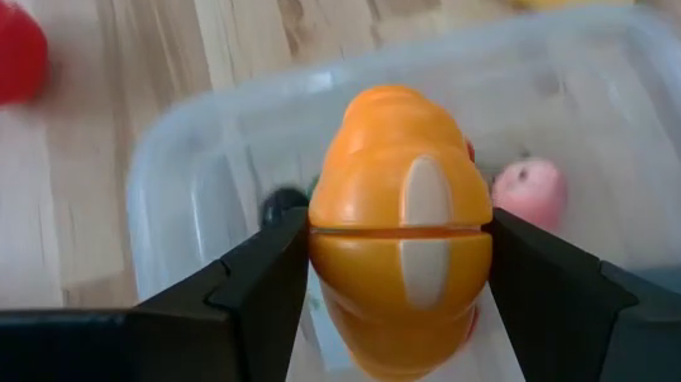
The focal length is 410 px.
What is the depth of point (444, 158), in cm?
9.1
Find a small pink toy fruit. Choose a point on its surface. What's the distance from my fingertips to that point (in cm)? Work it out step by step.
Where the fingertips would meet: pixel (403, 229), depth ≈ 11.0 cm
Small pink toy fruit: pixel (531, 184), depth ≈ 17.2 cm
Forward = object depth - fingertip depth = 17.2 - 11.0 = 6.2 cm
Right of the fingertips ≈ 5.9 cm
Down from the fingertips ≈ -0.8 cm
Total distance = sqrt(forward^2 + right^2 + down^2) = sqrt(6.2^2 + 5.9^2 + (-0.8)^2) = 8.6 cm
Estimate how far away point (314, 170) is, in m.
0.204
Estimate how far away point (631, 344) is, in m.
0.056
